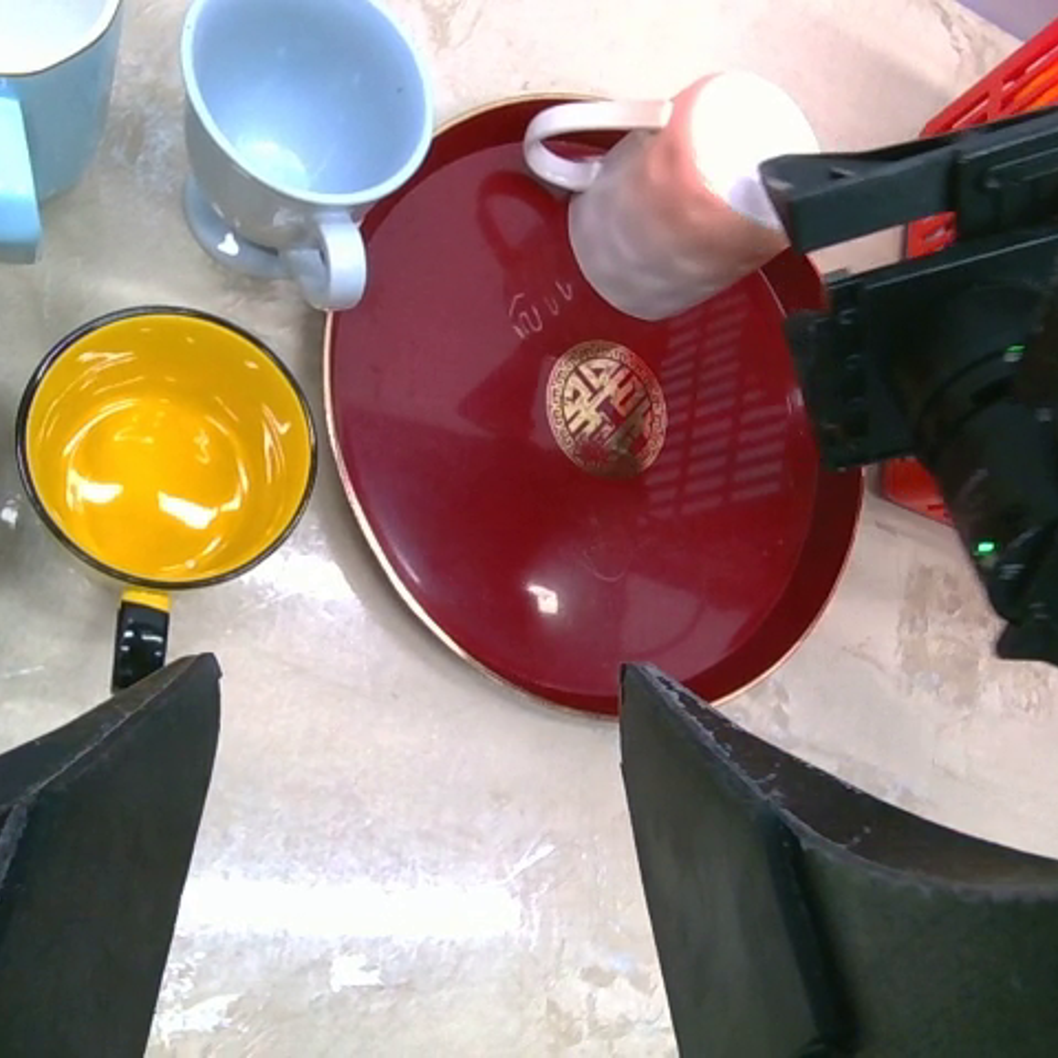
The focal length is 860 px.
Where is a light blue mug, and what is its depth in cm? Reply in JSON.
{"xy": [309, 115], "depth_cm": 33.2}
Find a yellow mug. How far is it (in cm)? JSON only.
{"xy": [168, 441], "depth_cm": 31.9}
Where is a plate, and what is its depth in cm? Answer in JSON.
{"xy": [589, 486], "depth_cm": 41.9}
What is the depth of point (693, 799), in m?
0.102
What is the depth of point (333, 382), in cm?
36.0
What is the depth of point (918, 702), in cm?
49.7
